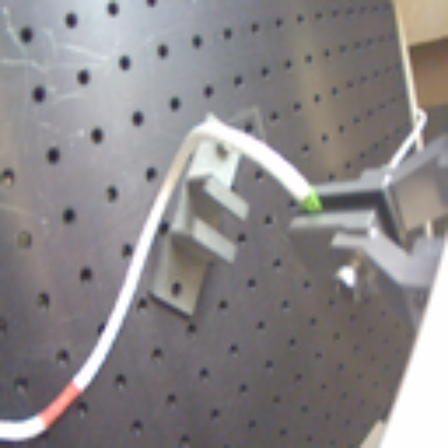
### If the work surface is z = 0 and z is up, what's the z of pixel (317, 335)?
0.0 centimeters.

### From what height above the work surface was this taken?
19.0 centimeters.

